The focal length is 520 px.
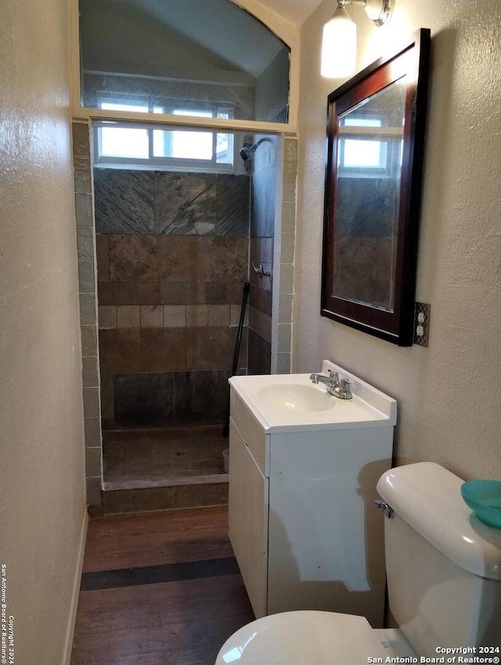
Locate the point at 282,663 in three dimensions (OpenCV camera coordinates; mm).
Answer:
(71, 719, 1135)

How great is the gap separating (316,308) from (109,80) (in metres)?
1.44

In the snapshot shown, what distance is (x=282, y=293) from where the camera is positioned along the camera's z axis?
2.62 metres

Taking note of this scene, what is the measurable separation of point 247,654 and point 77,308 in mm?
1622

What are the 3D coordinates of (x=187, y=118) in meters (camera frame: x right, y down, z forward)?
(-0.29, -0.98, 2.40)

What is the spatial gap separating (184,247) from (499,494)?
287 cm

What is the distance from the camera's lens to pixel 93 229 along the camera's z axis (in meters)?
2.40

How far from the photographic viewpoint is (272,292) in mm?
3037

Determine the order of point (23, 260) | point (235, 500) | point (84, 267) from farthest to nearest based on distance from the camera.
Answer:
1. point (84, 267)
2. point (235, 500)
3. point (23, 260)

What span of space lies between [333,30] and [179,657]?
2125mm

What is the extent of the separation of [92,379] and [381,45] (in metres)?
1.83

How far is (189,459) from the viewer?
10.4 feet

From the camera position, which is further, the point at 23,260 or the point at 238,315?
the point at 238,315

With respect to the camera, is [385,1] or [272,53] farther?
[272,53]

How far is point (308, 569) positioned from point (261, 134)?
76.2 inches

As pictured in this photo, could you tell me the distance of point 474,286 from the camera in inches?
48.9

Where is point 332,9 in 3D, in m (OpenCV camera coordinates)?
(0.32, -1.27, 2.05)

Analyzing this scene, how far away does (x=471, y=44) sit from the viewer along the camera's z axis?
1.24m

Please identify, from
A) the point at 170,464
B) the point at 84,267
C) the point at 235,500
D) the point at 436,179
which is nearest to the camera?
the point at 436,179

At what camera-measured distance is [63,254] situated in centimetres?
188

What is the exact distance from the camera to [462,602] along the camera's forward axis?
102 centimetres

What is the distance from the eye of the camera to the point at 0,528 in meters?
0.86

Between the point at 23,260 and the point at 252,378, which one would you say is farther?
the point at 252,378
